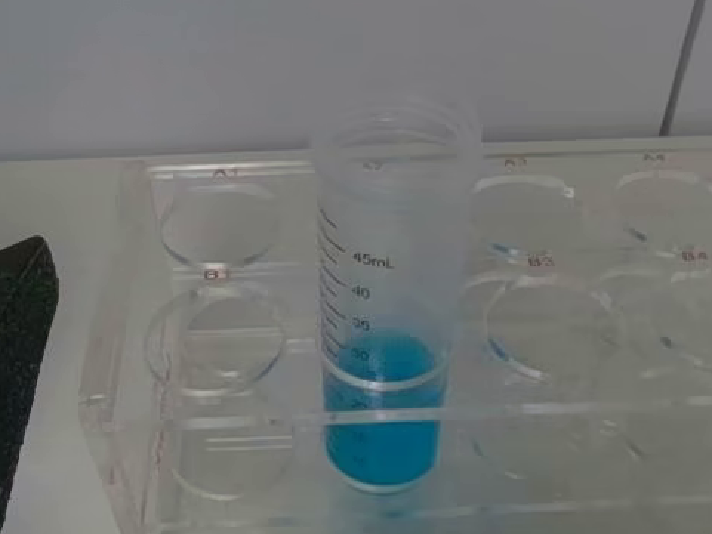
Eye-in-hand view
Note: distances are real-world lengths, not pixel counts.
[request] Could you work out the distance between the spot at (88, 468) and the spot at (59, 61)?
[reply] approximately 150 millimetres
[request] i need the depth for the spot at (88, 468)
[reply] approximately 287 millimetres
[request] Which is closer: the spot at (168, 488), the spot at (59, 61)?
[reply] the spot at (168, 488)
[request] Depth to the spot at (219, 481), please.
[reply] approximately 264 millimetres
